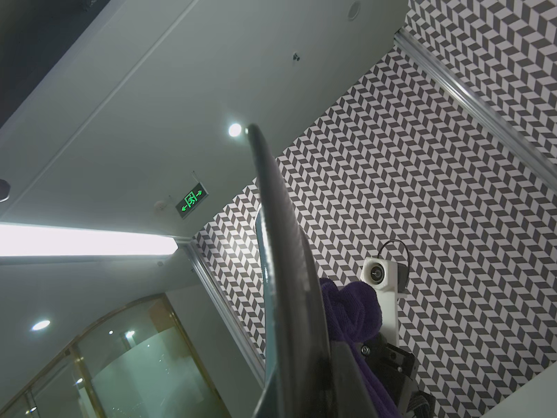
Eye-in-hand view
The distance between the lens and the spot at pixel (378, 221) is 69 cm.
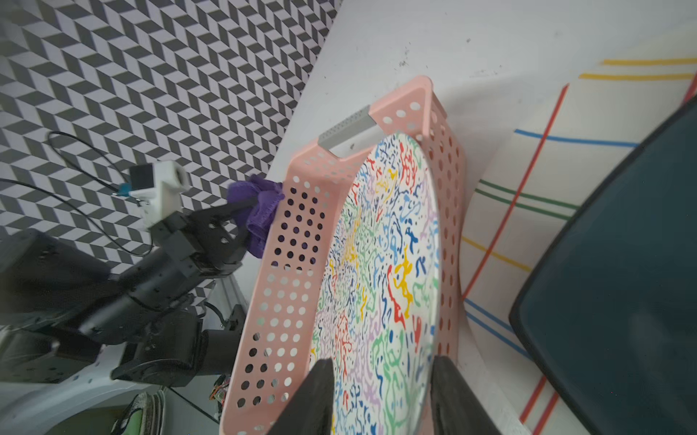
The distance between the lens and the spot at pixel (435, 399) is 8 cm.
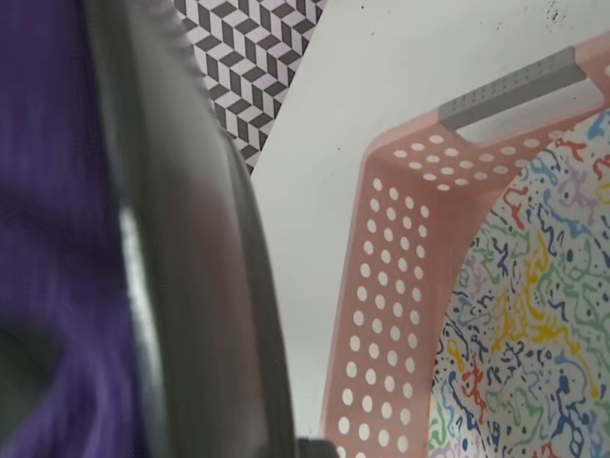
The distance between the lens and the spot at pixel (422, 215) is 35 cm.
